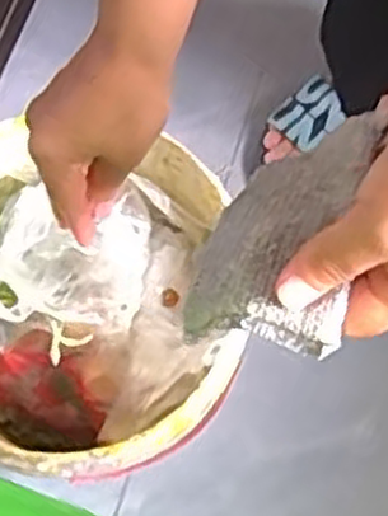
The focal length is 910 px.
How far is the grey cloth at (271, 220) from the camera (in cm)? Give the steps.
Opposite edges: (368, 112), (320, 360)
Actual size ≈ 11.4 cm
Apparent size = √((368 - 320)² + (360 - 112)²) = 253 px
Depth = focal length · actual size / apparent size = 910 · 11.4 / 253 = 41.0 cm
